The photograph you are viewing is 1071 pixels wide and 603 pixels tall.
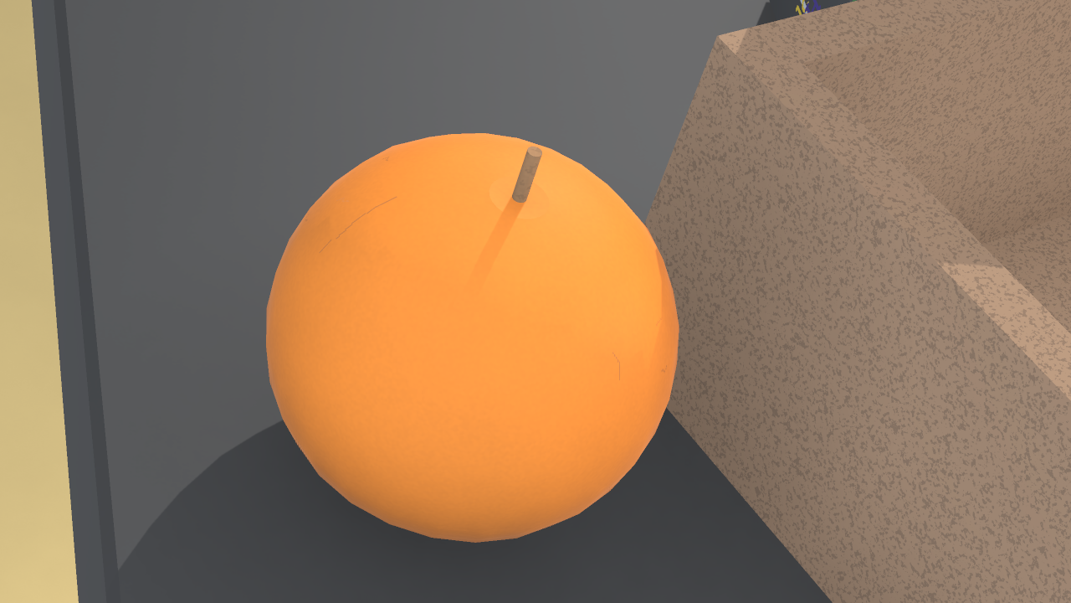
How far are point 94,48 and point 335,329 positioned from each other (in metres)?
0.135

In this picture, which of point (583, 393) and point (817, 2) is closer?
point (583, 393)

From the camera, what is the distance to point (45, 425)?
1.257 m

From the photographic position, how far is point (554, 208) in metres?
0.411

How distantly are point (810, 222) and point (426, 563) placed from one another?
0.089 metres

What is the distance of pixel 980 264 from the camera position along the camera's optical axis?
41.4 cm

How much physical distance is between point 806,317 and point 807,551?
0.046 meters

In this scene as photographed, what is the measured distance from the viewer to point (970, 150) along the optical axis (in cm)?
50.3

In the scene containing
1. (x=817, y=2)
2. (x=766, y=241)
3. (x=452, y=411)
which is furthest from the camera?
(x=817, y=2)

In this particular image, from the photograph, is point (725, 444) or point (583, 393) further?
point (725, 444)

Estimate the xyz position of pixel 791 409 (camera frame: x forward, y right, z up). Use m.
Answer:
(0.450, 0.046, -0.019)

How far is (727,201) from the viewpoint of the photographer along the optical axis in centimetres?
45.0

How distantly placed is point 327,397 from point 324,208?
0.110ft

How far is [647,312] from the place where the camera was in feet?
1.358

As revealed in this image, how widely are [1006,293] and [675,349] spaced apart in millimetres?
57

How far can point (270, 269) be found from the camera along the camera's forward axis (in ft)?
1.574

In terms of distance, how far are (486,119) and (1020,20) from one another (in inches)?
4.56

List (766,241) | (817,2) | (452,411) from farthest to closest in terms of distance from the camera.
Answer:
(817,2)
(766,241)
(452,411)

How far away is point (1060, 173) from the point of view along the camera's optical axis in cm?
53.6

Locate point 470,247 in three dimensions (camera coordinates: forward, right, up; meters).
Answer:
(0.402, -0.010, 0.009)

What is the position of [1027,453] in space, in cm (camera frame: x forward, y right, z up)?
(40.5, 8.0, -2.5)

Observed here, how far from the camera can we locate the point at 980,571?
0.421 meters
